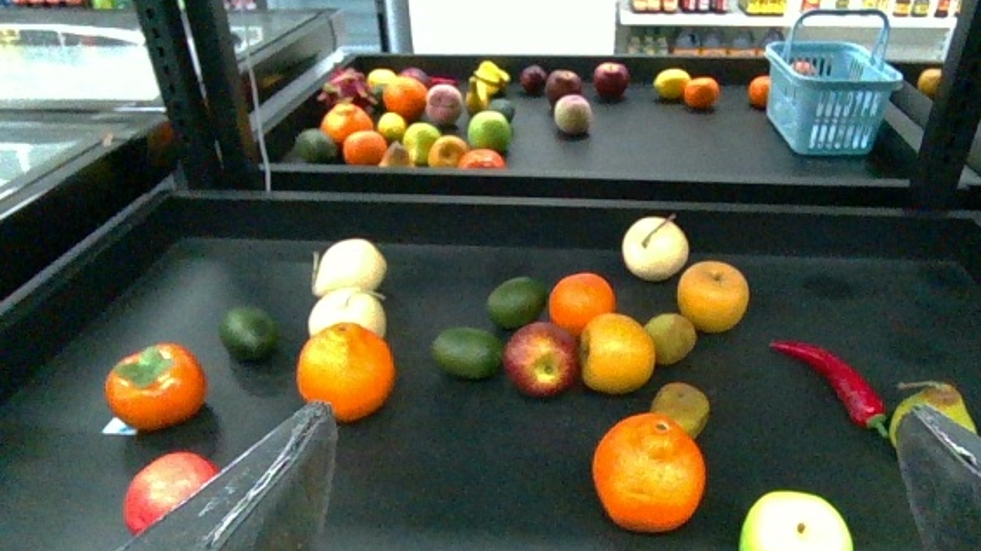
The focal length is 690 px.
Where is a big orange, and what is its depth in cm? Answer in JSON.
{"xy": [647, 470], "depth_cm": 56.1}
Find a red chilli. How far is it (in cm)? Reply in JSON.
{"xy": [834, 378], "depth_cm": 76.1}
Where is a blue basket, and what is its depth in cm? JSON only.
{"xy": [834, 94], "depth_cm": 138.2}
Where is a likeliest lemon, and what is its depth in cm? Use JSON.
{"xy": [671, 84], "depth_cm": 181.6}
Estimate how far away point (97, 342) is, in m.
0.83
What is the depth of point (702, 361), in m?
0.81
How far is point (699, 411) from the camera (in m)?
0.68
